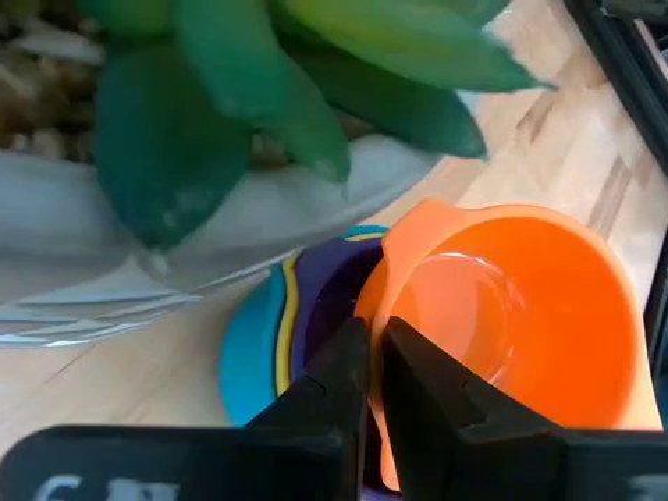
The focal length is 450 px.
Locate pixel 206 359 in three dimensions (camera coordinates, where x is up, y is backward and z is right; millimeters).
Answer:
(-40, -163, -47)

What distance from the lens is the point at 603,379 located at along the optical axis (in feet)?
0.427

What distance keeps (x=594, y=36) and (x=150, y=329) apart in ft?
1.544

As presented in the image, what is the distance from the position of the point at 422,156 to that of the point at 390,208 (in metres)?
0.179

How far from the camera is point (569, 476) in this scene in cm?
3.6

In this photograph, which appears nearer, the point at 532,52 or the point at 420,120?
the point at 420,120

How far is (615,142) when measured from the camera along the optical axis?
0.413 metres

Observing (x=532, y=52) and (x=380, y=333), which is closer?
(x=380, y=333)

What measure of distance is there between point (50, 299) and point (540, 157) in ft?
1.136

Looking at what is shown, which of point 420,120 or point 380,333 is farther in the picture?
point 380,333

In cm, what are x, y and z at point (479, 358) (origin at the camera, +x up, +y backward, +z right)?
(-3.5, -14.7, 4.7)

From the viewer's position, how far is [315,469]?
1.39 inches

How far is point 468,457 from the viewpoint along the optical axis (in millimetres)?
53

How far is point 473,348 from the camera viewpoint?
0.146m

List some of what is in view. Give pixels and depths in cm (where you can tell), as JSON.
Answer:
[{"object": "orange cup", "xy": [511, 334], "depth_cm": 14.8}, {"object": "dark blue cup", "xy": [326, 301]}]

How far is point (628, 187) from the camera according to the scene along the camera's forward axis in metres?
0.405

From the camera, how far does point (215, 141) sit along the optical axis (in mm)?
36

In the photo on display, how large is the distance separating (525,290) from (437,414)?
0.092 metres
